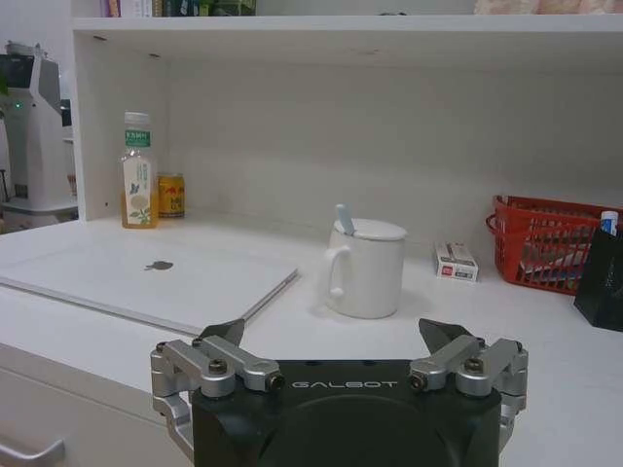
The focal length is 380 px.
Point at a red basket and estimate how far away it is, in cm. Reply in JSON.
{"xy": [545, 253], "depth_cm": 54.0}
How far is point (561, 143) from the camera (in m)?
0.65
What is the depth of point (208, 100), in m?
0.84
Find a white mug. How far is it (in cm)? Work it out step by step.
Location: (365, 268)
Opposite edges: (354, 317), (374, 220)
Apparent size = √((374 − 354)² + (317 − 220)²) = 99 px
True size ≈ 11.4 cm
Distance = focal length × true size ÷ apparent size = 380 × 11.4 ÷ 99 = 43.8 cm
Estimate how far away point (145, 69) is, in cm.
79.2
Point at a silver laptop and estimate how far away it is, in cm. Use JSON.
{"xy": [147, 277], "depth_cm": 45.0}
